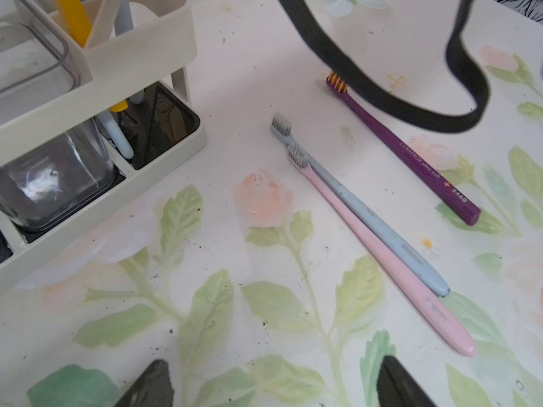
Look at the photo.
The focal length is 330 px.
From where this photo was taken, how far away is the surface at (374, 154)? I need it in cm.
approx. 29.3 centimetres
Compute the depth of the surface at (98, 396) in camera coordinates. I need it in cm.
approx. 18.8 centimetres
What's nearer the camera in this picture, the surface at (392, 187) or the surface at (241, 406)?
the surface at (241, 406)
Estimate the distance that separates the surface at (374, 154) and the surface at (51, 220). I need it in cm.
approx. 25.2 centimetres
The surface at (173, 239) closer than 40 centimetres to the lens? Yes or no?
yes
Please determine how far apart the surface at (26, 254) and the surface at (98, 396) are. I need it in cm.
approx. 9.1 centimetres
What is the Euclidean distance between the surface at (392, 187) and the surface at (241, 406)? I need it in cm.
approx. 18.9 centimetres
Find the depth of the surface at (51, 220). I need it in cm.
approx. 21.6 centimetres
